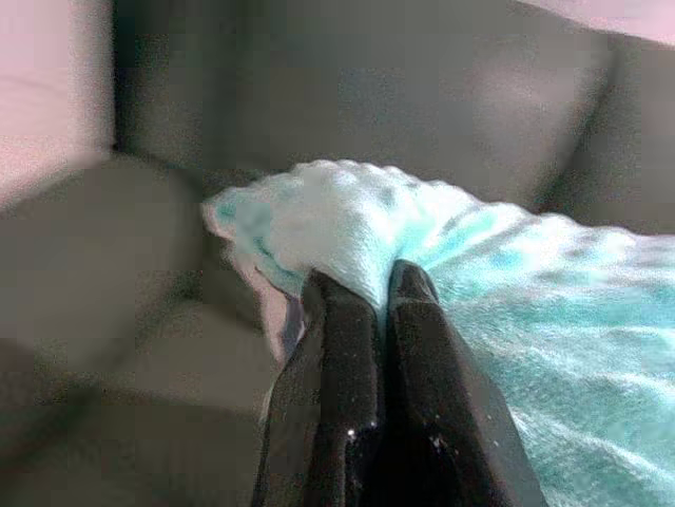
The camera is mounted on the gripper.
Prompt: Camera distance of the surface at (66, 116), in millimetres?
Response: approximately 557 mm

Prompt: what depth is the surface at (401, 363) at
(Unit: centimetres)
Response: approximately 6.4 cm

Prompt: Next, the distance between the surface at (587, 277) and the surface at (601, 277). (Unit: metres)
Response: approximately 0.005 m

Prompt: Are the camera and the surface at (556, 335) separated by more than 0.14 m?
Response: no

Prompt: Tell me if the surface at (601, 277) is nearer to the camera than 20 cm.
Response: yes

